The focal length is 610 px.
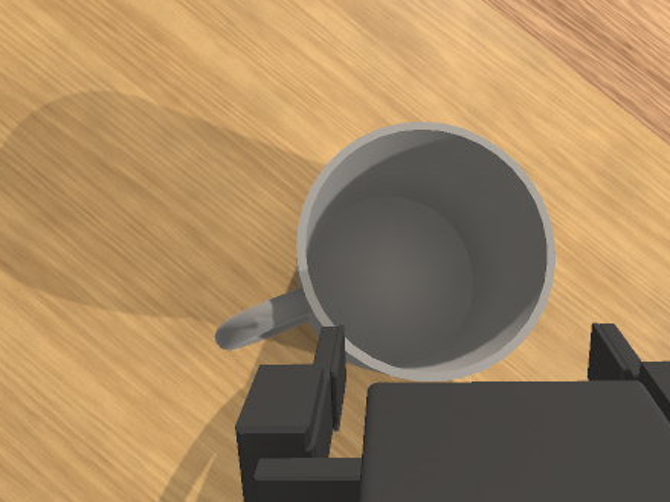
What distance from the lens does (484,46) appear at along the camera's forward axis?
0.329 m

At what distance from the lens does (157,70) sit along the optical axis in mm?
317

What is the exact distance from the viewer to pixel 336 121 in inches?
12.51

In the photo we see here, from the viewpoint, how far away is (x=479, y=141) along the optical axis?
8.43 inches

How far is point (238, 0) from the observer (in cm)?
32.6

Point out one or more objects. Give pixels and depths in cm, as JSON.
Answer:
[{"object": "mug", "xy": [415, 255], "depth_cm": 30.4}]

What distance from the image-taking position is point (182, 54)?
1.047 feet

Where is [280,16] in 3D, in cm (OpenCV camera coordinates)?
(-3.0, -12.8, 32.6)

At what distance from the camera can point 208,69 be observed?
0.319m

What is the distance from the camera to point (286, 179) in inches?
12.25
